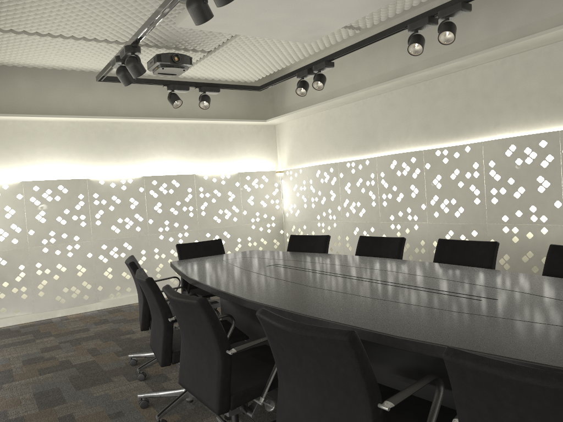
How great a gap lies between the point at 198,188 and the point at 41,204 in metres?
1.68

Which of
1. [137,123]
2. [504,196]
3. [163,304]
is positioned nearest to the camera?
[163,304]

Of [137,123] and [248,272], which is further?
[137,123]

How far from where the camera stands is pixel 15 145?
15.9ft

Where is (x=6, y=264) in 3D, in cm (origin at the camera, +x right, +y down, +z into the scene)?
(-263, 51, 466)

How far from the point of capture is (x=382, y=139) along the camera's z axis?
485 centimetres

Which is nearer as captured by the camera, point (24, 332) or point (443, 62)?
point (443, 62)

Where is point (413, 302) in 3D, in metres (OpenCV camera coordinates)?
(0.51, 0.36, 1.90)

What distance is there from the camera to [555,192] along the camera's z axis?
339 centimetres

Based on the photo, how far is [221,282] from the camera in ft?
8.66

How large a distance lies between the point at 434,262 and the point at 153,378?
193cm

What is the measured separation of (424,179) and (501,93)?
37.9 inches

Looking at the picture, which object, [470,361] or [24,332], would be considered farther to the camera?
[24,332]

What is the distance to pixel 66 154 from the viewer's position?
5098 mm

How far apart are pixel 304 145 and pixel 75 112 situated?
2599 millimetres

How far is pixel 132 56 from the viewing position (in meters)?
2.92

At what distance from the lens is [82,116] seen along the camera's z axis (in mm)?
4963

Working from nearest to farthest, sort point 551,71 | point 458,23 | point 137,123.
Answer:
point 551,71
point 458,23
point 137,123

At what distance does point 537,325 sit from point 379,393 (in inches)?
23.1

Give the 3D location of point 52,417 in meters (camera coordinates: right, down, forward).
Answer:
(-1.23, 1.11, 2.62)

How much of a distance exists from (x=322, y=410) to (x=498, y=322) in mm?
639

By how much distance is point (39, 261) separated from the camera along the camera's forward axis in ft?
15.8

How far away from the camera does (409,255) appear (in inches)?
180
